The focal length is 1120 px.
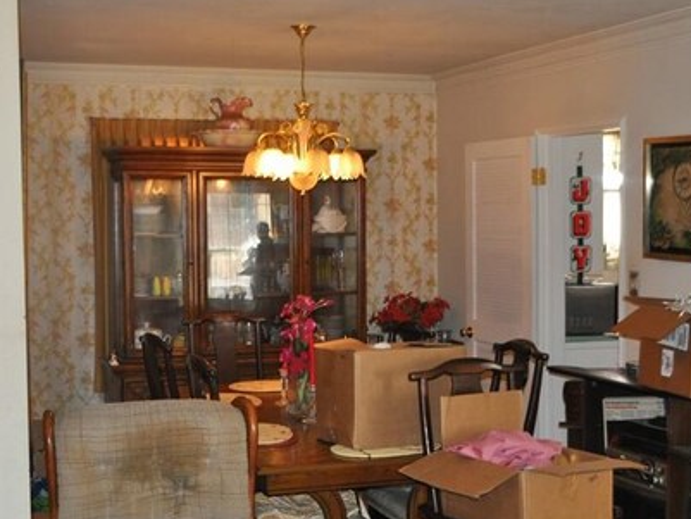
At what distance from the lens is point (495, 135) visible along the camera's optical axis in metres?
6.24

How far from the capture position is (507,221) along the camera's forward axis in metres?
6.03

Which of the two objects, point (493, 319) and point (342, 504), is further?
point (493, 319)

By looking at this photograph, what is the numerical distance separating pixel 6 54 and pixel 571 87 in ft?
10.6

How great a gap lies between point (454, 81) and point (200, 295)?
1978mm

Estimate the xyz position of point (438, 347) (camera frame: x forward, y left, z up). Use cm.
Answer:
(378, -31, -30)

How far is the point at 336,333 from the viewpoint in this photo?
6.69 m

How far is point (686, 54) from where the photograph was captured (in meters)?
4.73

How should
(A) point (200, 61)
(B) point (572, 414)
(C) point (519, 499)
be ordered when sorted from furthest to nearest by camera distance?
(A) point (200, 61), (B) point (572, 414), (C) point (519, 499)

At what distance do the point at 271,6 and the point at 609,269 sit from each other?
3117 millimetres

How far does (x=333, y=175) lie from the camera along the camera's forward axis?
15.6 feet

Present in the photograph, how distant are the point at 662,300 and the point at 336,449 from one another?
1577 millimetres

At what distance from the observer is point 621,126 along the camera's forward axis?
16.9 ft

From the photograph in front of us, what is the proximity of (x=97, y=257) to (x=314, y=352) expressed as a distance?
277cm

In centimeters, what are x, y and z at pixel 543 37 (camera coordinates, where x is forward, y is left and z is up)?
(536, -95, 107)

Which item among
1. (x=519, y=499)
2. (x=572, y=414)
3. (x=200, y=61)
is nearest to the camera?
(x=519, y=499)

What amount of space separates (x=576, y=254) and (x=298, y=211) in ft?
5.29

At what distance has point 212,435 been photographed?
10.9 feet

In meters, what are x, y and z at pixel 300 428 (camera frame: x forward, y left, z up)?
(4.02, 0.16, -0.60)

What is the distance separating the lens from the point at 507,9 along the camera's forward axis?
4584 millimetres

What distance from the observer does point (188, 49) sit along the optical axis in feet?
18.5

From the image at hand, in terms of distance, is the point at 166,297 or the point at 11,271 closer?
the point at 11,271

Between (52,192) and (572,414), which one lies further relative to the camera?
(52,192)
